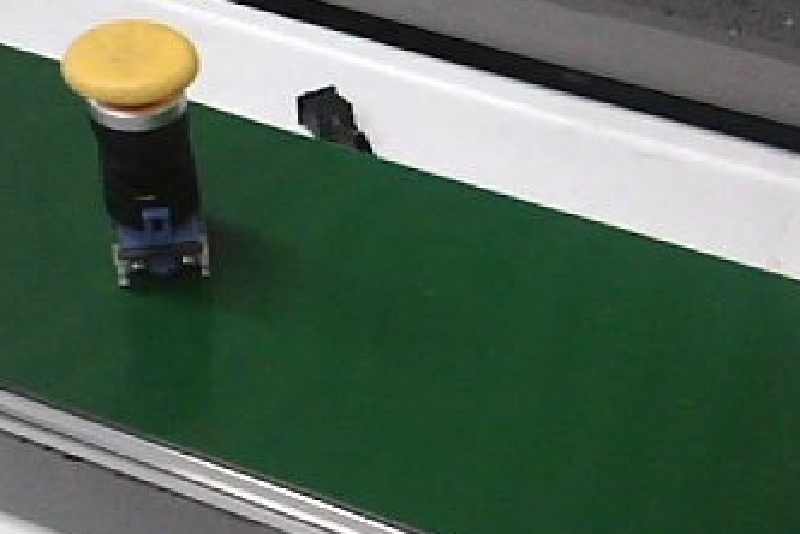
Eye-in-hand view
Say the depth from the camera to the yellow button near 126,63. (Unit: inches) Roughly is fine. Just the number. 12
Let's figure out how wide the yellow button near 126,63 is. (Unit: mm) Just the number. 33
